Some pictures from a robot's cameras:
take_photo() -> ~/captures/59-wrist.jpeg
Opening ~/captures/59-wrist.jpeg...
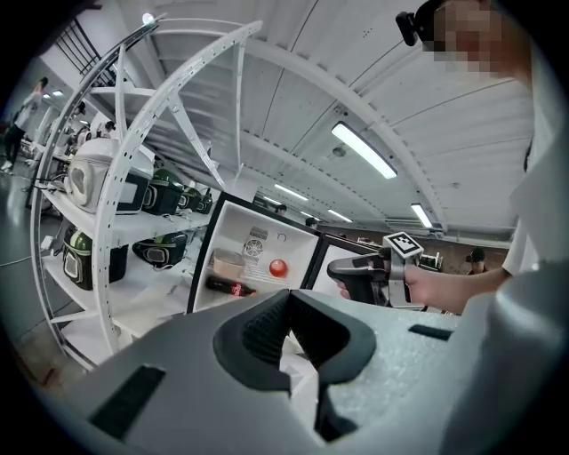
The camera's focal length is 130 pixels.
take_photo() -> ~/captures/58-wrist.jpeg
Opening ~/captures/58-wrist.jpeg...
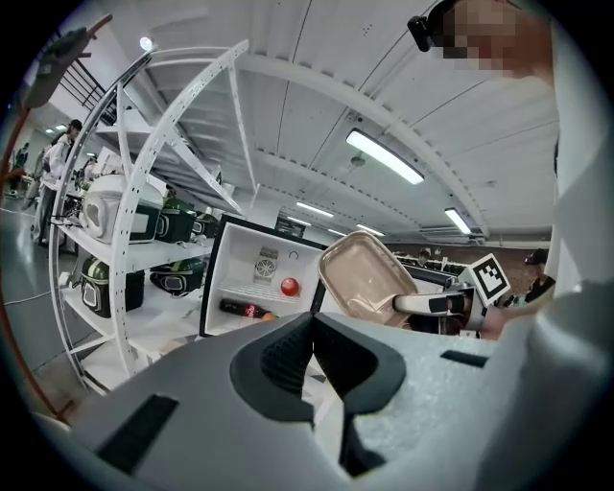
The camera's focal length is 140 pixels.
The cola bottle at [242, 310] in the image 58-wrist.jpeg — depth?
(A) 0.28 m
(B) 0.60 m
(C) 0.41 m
(B)
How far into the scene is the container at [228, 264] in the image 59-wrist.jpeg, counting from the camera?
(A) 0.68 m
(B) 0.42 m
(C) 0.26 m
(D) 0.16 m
(B)
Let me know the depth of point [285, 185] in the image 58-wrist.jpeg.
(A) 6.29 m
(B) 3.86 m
(B)
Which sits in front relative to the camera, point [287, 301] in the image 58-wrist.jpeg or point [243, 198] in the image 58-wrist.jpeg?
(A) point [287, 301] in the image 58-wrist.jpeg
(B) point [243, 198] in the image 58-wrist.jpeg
(A)
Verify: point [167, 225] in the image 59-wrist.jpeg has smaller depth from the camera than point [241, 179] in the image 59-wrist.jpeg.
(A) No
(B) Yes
(B)
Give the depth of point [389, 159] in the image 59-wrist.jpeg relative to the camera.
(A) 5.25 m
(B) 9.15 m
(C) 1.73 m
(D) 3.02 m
(C)
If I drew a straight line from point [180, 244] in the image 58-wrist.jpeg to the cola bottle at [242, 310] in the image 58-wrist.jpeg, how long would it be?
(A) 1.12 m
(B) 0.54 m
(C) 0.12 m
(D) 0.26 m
(B)
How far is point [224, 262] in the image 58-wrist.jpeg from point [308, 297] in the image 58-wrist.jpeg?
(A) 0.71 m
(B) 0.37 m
(B)
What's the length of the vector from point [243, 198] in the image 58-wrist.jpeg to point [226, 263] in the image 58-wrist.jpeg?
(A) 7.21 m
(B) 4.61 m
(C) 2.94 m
(B)
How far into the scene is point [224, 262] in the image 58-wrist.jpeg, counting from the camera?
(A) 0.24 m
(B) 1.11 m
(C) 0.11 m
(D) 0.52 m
(D)
